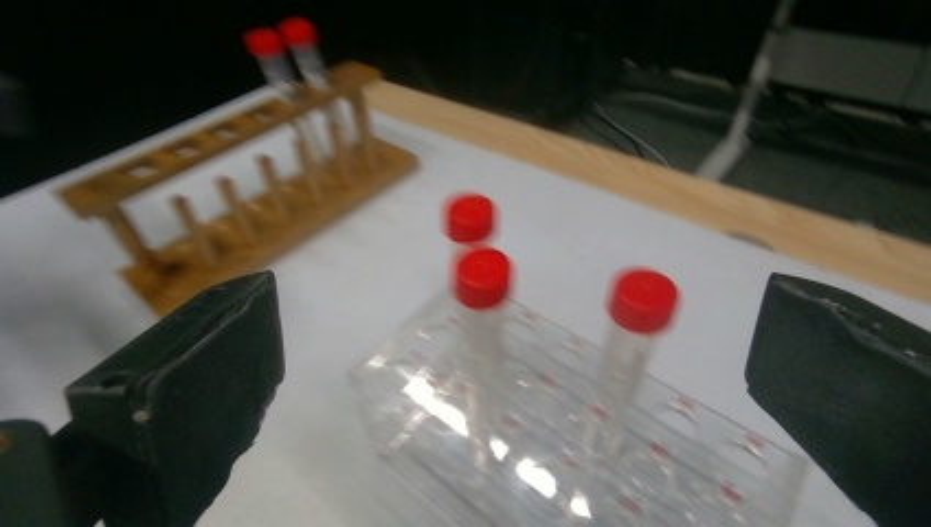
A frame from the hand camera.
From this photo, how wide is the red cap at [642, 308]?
about 0.7 in
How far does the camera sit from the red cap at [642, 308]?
about 5.7 in
